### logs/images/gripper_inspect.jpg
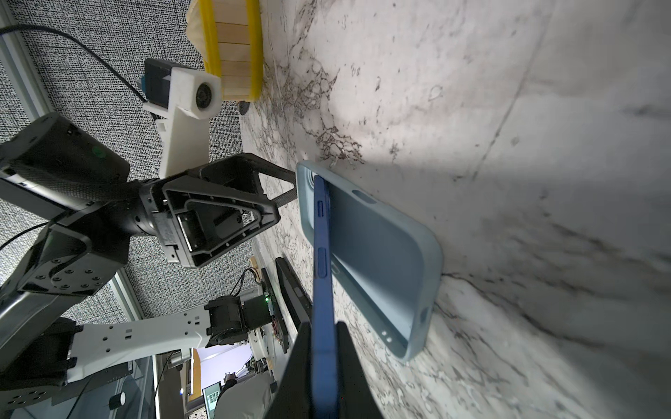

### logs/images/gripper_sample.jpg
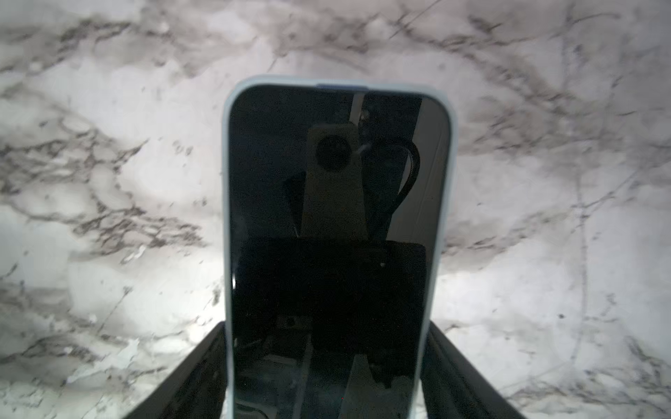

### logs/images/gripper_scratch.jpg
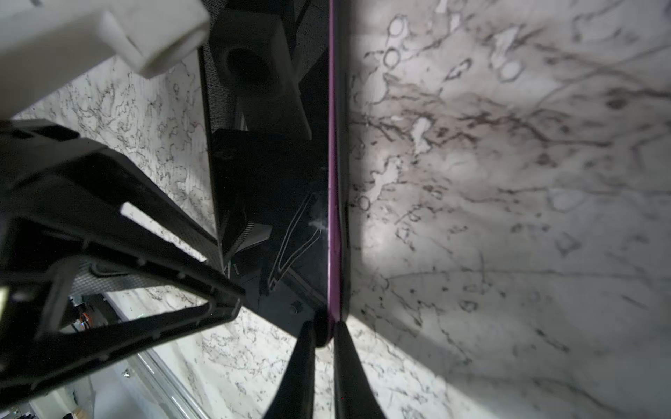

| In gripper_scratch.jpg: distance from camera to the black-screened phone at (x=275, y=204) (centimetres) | 10 |
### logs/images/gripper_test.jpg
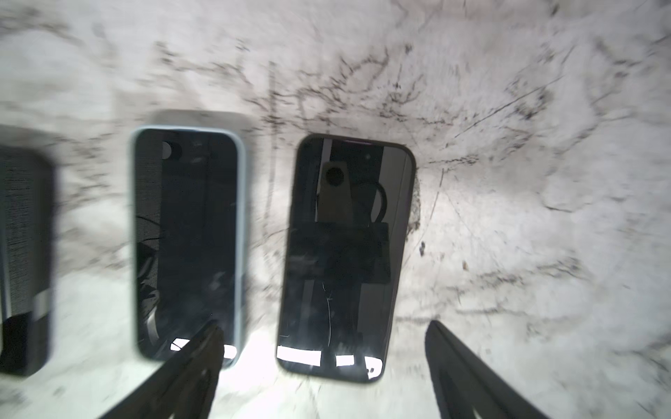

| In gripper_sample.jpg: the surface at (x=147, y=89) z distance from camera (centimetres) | 12 |
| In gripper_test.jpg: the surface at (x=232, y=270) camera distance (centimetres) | 15 |
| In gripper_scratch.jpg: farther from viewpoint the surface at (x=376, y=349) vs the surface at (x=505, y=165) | surface at (x=376, y=349) |
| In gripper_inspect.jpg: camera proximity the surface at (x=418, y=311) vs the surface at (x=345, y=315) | surface at (x=418, y=311) |
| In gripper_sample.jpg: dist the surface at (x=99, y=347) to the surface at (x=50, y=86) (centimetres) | 13 |
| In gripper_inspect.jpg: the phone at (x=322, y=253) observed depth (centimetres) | 10 |
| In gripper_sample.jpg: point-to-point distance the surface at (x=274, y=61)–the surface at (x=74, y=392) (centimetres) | 21 |
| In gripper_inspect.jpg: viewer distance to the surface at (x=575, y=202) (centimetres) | 6 |
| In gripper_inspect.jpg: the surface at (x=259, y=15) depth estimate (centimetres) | 28 |
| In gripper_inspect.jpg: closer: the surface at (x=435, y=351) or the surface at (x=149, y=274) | surface at (x=435, y=351) |
